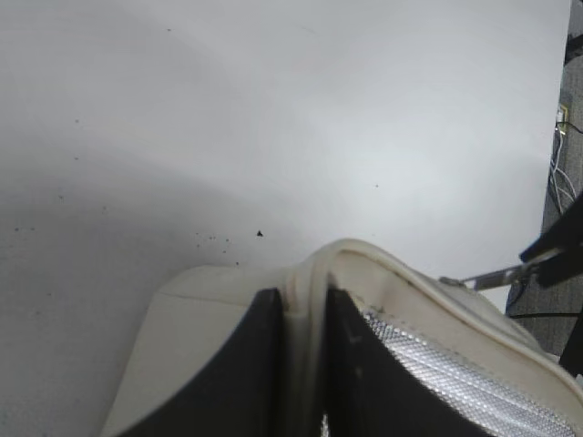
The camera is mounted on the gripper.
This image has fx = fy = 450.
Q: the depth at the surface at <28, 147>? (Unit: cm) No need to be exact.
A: That's 21 cm.
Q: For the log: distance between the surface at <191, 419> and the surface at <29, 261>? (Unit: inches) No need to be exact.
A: Looks like 7 in.
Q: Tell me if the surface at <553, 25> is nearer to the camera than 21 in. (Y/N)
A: Y
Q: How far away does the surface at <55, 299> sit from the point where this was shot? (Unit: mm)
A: It's 207 mm away.
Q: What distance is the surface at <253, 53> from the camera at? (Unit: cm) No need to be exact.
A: I'd say 27 cm.
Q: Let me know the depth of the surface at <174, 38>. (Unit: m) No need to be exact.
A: The depth is 0.25 m.
